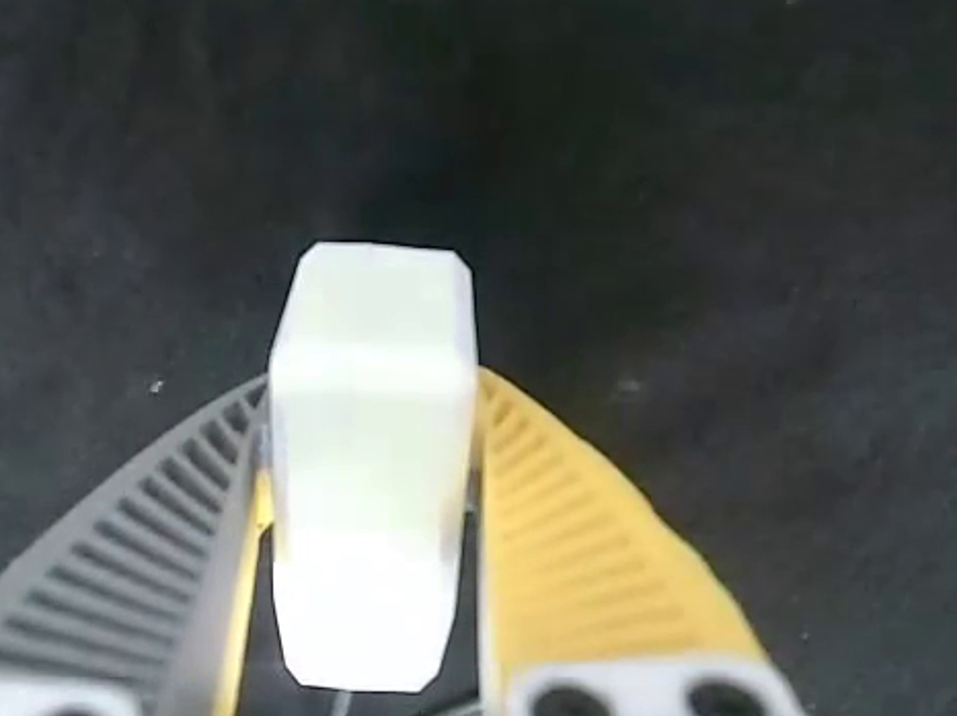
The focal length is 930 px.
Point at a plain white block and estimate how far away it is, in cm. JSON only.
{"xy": [374, 491], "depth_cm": 10.6}
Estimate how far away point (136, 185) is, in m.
0.127
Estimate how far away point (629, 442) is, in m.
0.143
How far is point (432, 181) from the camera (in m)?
0.126
